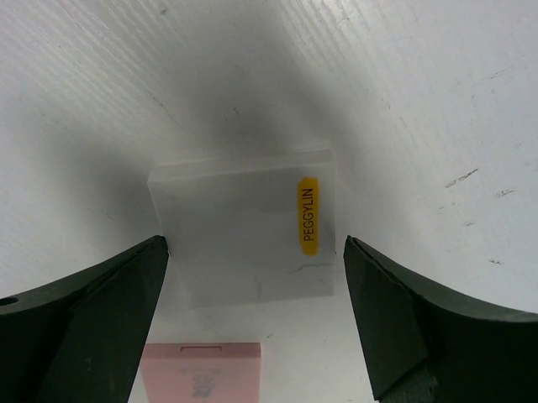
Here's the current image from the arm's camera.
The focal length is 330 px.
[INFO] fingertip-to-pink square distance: 11.5cm
